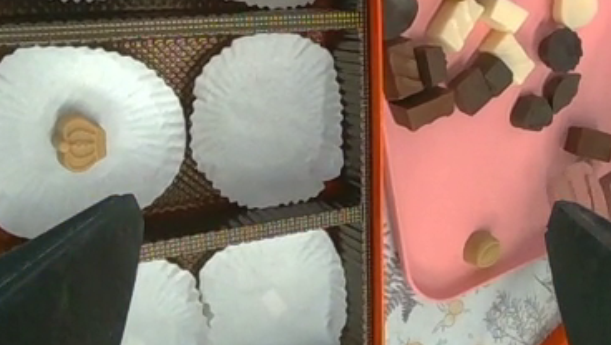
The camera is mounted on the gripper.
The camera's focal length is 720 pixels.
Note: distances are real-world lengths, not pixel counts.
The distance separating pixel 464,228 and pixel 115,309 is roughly 37.1 cm.
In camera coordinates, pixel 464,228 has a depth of 47.9 cm.
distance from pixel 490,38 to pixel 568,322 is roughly 33.8 cm
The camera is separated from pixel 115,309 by 13.6 cm.
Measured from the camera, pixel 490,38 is 44.6 cm away.
